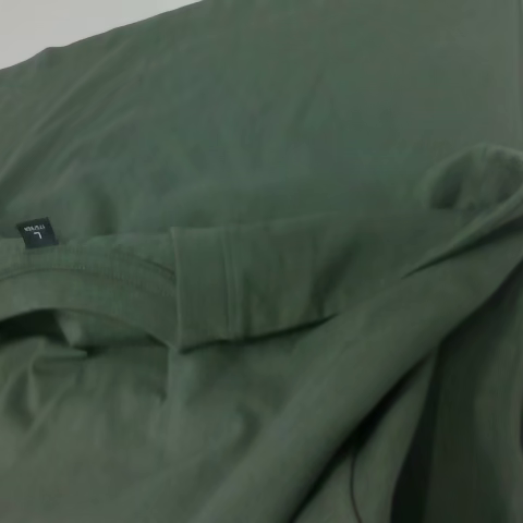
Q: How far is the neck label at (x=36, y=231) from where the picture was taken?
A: Depth: 15.9 inches.
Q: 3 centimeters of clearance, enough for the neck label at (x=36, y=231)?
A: yes
